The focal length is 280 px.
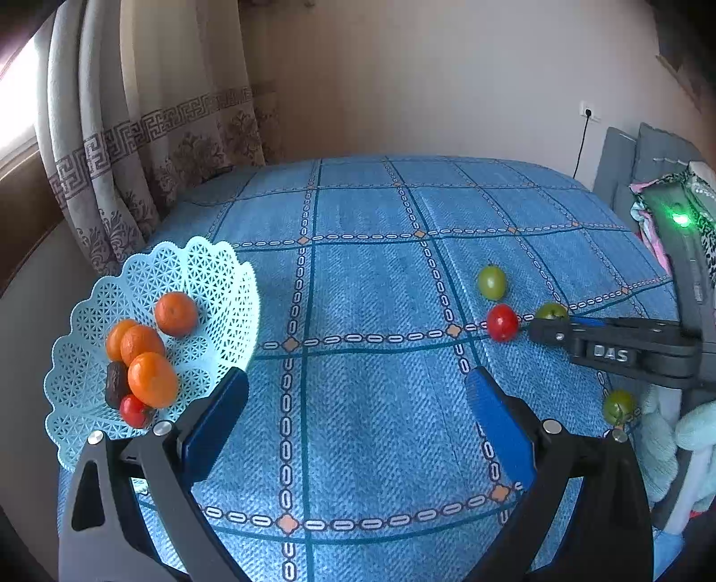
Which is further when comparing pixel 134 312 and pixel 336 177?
pixel 336 177

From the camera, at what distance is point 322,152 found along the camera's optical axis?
3.371 ft

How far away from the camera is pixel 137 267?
20.6cm

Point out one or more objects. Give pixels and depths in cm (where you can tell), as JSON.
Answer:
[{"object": "patterned curtain", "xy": [134, 170], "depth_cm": 25.6}, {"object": "red tomato", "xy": [133, 410], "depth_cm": 13.3}, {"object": "dark date", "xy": [117, 383]}, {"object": "chequered blue tablecloth", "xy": [358, 278], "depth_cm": 25.0}, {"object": "pale blue lattice basket", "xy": [210, 278], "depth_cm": 21.5}]

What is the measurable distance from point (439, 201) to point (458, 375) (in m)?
0.247

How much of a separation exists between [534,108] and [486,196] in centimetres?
104.5

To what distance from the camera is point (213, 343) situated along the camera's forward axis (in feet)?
0.655

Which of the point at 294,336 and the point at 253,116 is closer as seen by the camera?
the point at 294,336

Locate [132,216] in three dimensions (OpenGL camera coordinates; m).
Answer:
(-0.291, 0.101, -0.262)

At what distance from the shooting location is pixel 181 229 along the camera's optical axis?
313 mm

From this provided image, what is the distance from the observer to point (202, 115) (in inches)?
16.54

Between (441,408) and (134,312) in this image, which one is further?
(134,312)

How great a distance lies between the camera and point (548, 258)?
0.264 meters

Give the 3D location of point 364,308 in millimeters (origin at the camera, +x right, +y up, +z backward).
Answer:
(7, -12, -224)

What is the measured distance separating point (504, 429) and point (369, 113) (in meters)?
1.133

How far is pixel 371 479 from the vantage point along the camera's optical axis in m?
0.136

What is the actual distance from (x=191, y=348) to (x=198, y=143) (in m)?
0.483

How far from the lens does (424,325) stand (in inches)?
8.43
